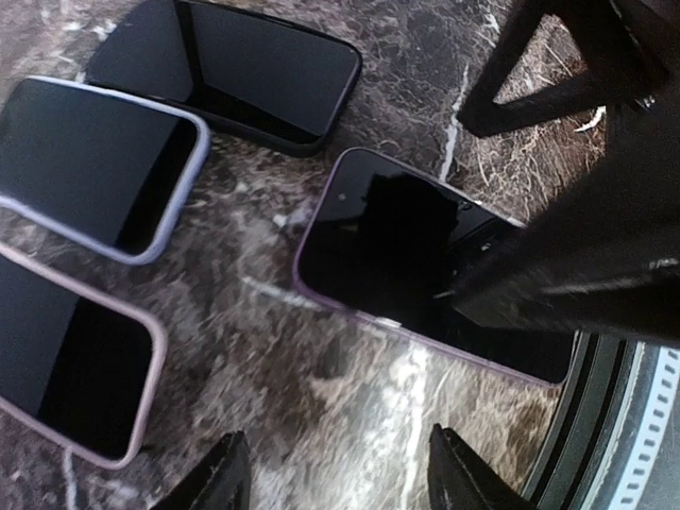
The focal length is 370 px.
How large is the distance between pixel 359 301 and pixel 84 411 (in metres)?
0.133

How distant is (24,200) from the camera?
0.139m

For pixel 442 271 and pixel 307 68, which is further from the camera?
pixel 307 68

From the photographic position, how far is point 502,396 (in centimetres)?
16.1

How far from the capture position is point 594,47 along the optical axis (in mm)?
91

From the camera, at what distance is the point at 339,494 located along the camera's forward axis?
5.69 inches

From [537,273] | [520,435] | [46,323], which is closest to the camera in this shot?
[537,273]

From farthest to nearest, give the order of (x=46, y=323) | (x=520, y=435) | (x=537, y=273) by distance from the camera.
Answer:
(x=520, y=435)
(x=46, y=323)
(x=537, y=273)

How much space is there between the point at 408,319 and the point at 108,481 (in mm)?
164

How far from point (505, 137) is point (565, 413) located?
16.3 cm

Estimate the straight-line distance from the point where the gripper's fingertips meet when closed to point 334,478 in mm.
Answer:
72

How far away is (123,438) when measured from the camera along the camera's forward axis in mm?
128

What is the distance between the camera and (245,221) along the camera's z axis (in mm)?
163

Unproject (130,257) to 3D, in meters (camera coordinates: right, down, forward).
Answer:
(-0.088, 0.000, 0.143)

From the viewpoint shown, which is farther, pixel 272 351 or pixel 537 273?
pixel 272 351

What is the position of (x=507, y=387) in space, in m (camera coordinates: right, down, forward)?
(0.089, 0.066, 0.163)

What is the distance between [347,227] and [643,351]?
0.705 ft

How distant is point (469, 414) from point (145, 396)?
149mm

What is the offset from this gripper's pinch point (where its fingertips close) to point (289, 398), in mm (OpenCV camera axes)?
(-21, 8, 59)

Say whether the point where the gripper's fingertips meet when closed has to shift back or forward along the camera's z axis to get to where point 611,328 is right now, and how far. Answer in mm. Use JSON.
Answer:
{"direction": "back", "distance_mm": 26}

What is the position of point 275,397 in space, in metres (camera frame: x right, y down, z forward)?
(-0.024, 0.062, 0.150)

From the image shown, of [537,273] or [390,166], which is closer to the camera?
[537,273]

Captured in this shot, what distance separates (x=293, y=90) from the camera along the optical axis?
0.547 ft

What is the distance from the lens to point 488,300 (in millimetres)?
79

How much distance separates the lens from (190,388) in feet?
0.481

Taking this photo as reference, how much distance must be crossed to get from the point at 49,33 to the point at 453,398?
0.345 m

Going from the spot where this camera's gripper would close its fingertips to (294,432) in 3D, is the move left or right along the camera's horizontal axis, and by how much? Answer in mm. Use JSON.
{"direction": "left", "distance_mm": 18}
